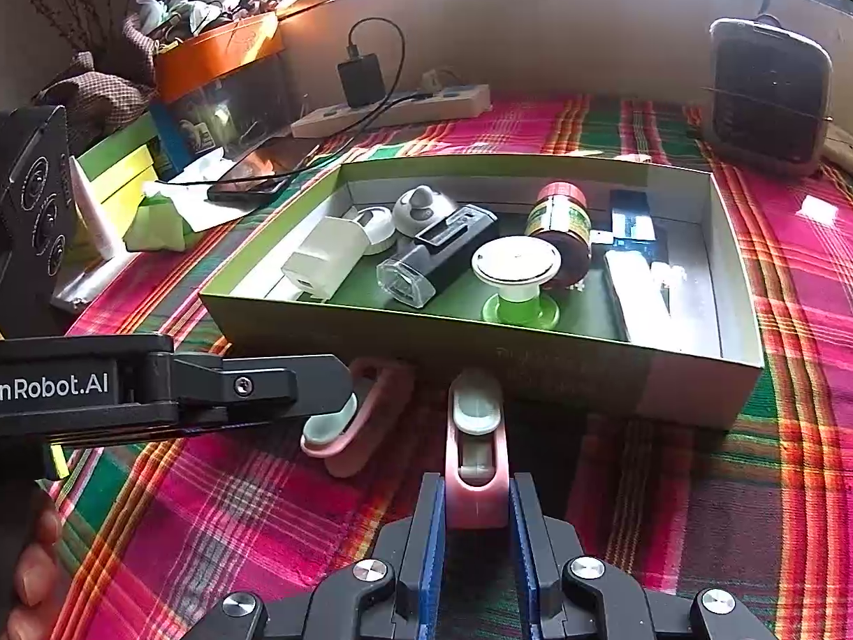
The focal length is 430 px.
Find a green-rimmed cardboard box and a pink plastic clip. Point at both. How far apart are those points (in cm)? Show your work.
Green-rimmed cardboard box: pixel (701, 384), depth ≈ 12.4 cm
Pink plastic clip: pixel (348, 453), depth ≈ 13.9 cm
Gap across the image ≈ 11.8 cm
Depth gap = 13.9 - 12.4 = 1.5 cm
Straight-line distance = √(gap across the image² + depth gap²) = √(11.8² + 1.5²) = 11.9 cm
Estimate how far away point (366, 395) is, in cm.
14.7
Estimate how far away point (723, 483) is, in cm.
12.5
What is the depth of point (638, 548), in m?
0.118
